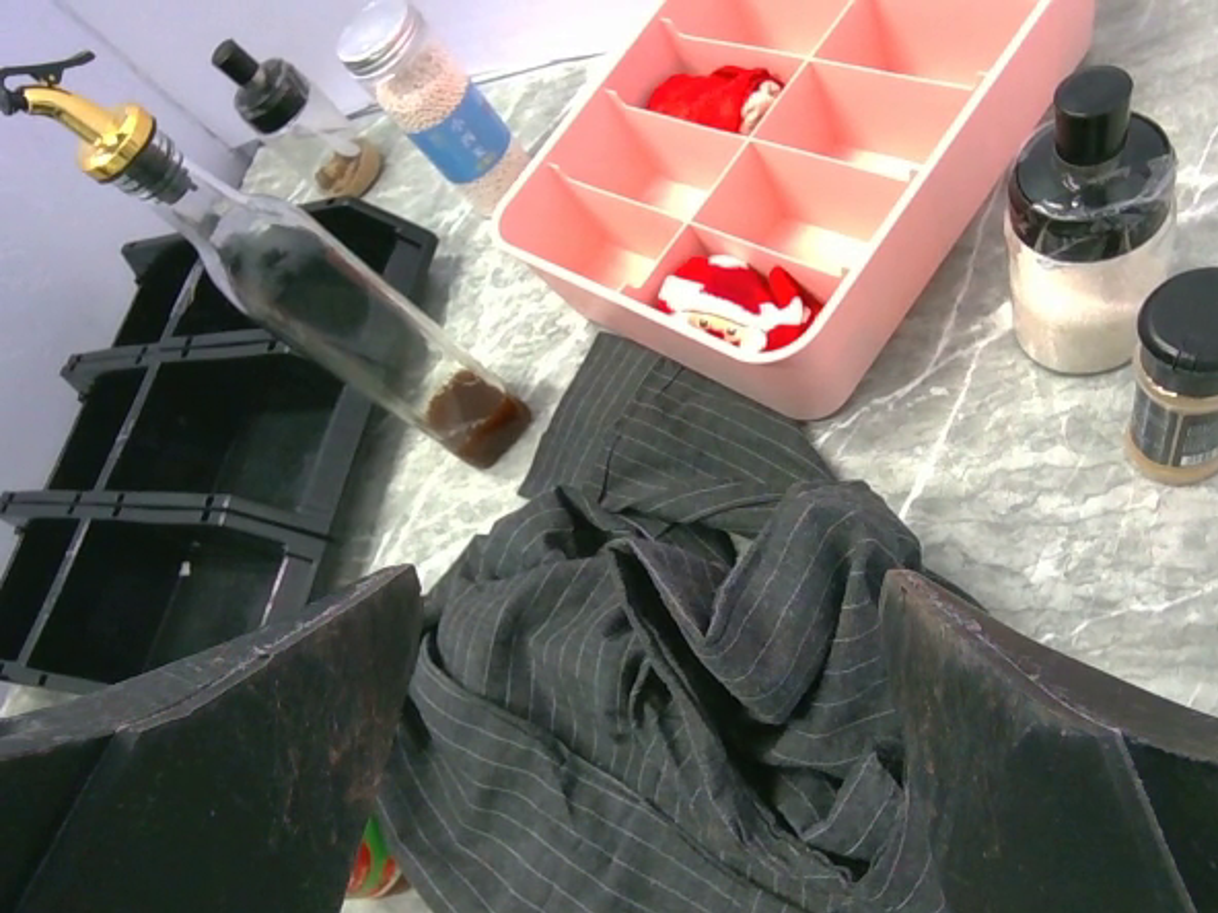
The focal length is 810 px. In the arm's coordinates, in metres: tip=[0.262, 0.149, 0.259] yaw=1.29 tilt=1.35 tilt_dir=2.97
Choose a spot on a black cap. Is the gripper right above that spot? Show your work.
Black cap: at (1095, 101)
Spot straight below the gripper: (872, 734)
Offset right in the picture ≈ 0.114 m
Offset up in the picture ≈ 0.197 m
Picture right, in the arm's axes = (cos(yaw), sin(yaw)) = (cos(1.29), sin(1.29)) = (0.277, 0.961)
Picture up, in the arm's axes = (-sin(yaw), cos(yaw)) = (-0.961, 0.277)
Move = offset right × picture right + offset up × picture up = 0.114 × (0.277, 0.961) + 0.197 × (-0.961, 0.277) = (-0.158, 0.164) m
Goal = tip + move = (0.262, 0.149) + (-0.158, 0.164) = (0.104, 0.313) m
Length of the move = √((-0.158)² + 0.164²) = 0.228 m
Lined up (within 0.02 m)? 0.228 ≥ 0.02, so no
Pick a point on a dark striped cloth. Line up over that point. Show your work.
Dark striped cloth: at (642, 786)
Spot straight below the gripper: (872, 734)
Offset right in the picture ≈ -0.117 m
Offset up in the picture ≈ -0.010 m
Picture right, in the arm's axes = (cos(yaw), sin(yaw)) = (cos(1.29), sin(1.29)) = (0.277, 0.961)
Picture up, in the arm's axes = (-sin(yaw), cos(yaw)) = (-0.961, 0.277)
Move = offset right × picture right + offset up × picture up = -0.117 × (0.277, 0.961) + (-0.010) × (-0.961, 0.277) = (-0.023, -0.115) m
Goal = tip + move = (0.262, 0.149) + (-0.023, -0.115) = (0.239, 0.034) m
Length of the move = √((-0.023)² + (-0.115)²) = 0.117 m
Lined up before moving (within 0.02 m)? 0.117 ≥ 0.02, so no
